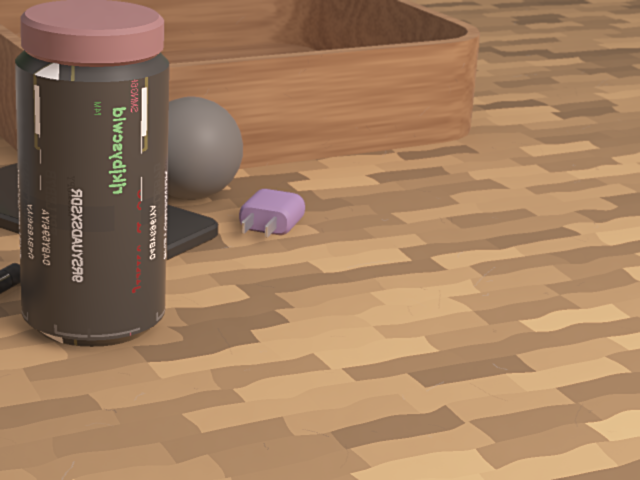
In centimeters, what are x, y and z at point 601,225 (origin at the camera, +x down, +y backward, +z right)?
(-0.8, -78.1, 15.6)

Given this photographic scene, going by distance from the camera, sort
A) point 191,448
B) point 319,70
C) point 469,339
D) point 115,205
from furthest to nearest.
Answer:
point 319,70
point 469,339
point 115,205
point 191,448

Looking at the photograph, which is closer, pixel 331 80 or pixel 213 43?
pixel 331 80

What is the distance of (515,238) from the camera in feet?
2.48

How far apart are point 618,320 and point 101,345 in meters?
0.24

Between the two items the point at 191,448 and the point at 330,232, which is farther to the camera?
the point at 330,232

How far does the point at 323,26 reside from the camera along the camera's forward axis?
1.08 metres

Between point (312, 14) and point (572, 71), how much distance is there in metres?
0.21

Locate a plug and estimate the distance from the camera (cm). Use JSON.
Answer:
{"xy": [271, 212], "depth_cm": 73.5}

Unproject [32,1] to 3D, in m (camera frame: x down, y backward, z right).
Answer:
(-0.171, -1.005, -0.206)

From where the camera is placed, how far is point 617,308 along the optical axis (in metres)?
0.68

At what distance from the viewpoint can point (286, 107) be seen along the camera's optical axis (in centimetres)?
83.7

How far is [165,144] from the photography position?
59.5 centimetres

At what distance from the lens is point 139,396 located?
0.57 meters

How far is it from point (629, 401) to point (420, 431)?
9.6 centimetres

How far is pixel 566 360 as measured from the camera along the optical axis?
621mm

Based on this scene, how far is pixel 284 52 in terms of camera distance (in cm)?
108.8

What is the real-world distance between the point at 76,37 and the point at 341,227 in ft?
0.79
